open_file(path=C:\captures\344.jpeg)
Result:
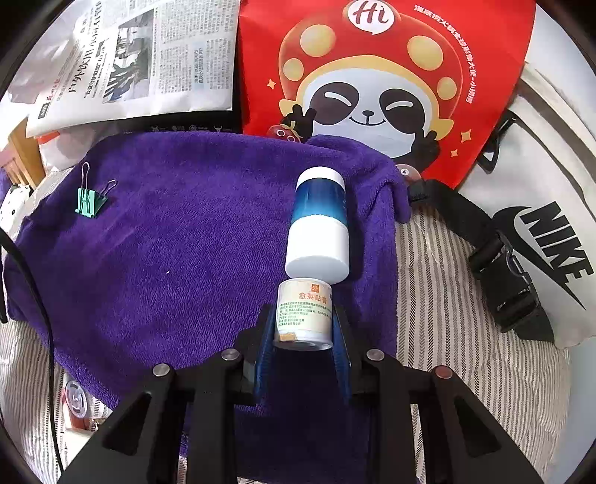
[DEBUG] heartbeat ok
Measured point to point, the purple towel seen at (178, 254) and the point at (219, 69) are 15.6 cm apart.
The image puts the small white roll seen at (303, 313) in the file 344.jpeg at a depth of 10.2 cm.
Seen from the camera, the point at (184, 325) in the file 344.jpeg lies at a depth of 11.8 cm.
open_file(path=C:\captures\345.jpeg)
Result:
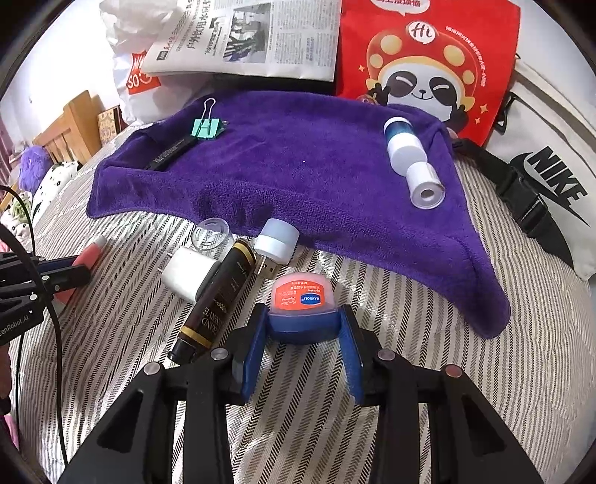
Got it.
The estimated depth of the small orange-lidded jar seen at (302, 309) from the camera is 10.9 cm.
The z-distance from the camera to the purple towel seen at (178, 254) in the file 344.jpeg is 14.3 cm.
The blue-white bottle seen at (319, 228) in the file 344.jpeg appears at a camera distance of 12.2 cm.
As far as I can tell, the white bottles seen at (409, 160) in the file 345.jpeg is 17.7 cm from the camera.
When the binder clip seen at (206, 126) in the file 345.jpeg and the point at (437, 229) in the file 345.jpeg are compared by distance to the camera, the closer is the point at (437, 229) in the file 345.jpeg.
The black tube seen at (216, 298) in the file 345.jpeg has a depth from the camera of 11.0 cm.
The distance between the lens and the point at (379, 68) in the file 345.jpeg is 20.5 cm.
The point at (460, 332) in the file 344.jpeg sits 13.4 cm from the camera.
